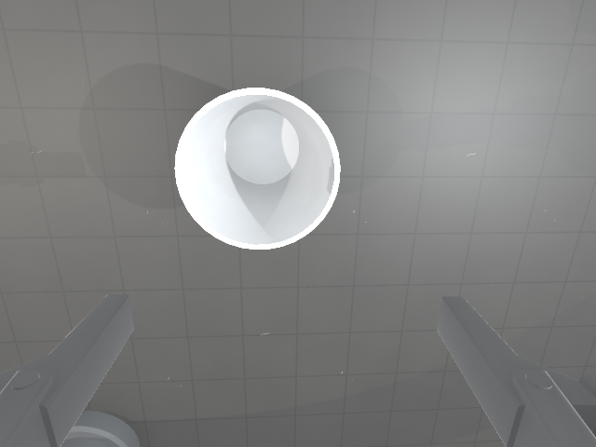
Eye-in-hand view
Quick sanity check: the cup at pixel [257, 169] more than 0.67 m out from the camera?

Nope

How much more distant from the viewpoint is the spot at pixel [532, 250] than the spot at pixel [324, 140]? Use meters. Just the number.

0.124

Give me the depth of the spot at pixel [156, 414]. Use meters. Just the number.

0.363

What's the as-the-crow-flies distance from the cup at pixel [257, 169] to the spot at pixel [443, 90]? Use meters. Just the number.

0.146

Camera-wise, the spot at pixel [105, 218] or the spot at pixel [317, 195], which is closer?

spot at pixel [317, 195]

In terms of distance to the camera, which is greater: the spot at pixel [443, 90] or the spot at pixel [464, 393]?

spot at pixel [464, 393]

